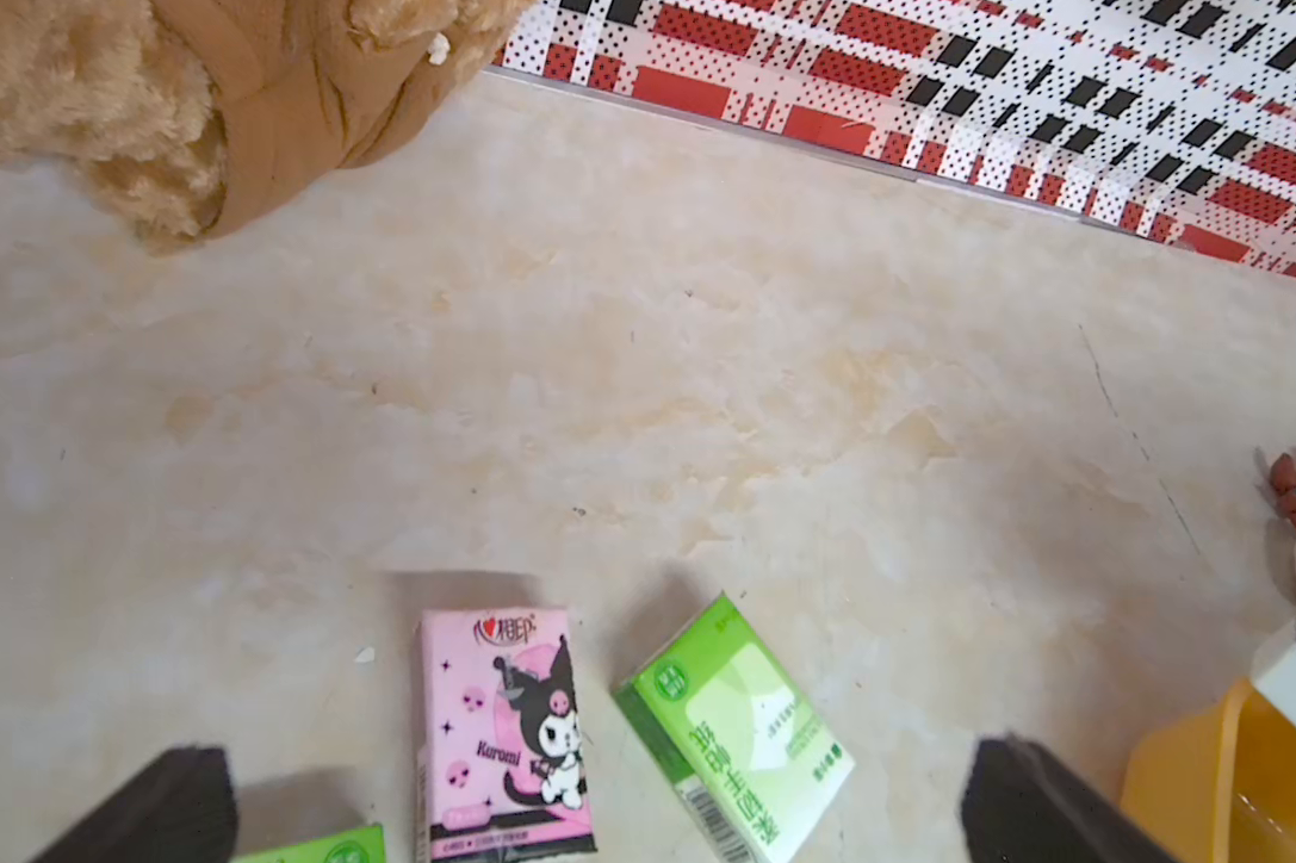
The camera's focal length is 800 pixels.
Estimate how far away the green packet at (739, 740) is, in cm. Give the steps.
Real size ~ 5.5 cm
Edges: (676, 791), (800, 693)
Apparent size = sqrt((800 - 676)**2 + (791 - 693)**2) = 158 px
Distance = focal length * real size / apparent size = 800 * 5.5 / 158 = 27.8 cm
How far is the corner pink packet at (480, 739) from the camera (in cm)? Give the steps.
Real size ~ 5.2 cm
Edges: (421, 747), (581, 728)
Apparent size = sqrt((581 - 421)**2 + (747 - 728)**2) = 161 px
Distance = focal length * real size / apparent size = 800 * 5.2 / 161 = 25.8 cm
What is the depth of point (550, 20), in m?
0.509
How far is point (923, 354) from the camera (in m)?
0.463
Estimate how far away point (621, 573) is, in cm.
32.9
